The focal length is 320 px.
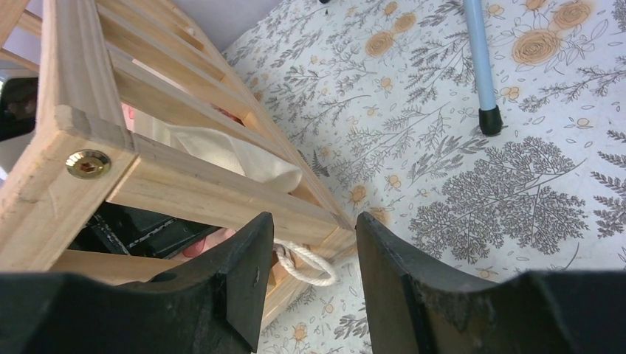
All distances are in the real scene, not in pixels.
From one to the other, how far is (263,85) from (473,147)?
0.36 meters

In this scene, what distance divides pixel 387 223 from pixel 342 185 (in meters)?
0.08

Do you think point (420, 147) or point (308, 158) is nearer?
point (420, 147)

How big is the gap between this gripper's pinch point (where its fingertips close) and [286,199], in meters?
0.05

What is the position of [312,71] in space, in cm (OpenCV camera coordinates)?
(-0.5, -16.6, 48.4)

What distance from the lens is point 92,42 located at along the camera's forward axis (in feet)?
0.56

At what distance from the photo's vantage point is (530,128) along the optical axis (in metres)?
0.30

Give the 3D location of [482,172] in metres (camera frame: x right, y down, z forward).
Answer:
(0.162, -0.007, 0.309)

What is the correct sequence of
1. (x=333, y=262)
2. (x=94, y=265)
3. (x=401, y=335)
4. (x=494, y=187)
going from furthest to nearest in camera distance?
(x=494, y=187), (x=333, y=262), (x=94, y=265), (x=401, y=335)

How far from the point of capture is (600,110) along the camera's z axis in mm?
271

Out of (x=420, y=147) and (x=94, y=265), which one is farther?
(x=420, y=147)

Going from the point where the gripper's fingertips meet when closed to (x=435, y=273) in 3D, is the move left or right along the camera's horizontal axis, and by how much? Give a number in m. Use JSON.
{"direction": "right", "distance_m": 0.029}

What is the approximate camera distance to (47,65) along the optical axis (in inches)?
5.23

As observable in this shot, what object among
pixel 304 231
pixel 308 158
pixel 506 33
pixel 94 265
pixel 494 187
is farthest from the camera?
pixel 308 158

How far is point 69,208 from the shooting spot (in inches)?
4.66

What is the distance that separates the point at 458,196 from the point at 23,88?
0.35 m

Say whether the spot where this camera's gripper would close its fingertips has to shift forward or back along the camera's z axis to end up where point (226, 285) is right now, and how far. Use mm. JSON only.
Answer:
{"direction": "back", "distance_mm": 75}

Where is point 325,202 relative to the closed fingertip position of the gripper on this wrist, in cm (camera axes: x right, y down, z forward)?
(0.8, -0.1, 11.1)

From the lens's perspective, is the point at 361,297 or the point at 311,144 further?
the point at 311,144

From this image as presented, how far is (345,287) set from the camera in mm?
351

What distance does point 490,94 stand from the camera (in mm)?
290

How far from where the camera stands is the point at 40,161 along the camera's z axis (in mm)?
104

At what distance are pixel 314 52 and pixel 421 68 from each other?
0.18 metres

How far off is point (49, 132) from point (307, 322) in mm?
325

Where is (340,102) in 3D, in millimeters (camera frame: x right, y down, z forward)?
(34, -106, 435)

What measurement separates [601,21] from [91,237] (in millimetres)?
462

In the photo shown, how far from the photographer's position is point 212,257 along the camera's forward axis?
92 mm
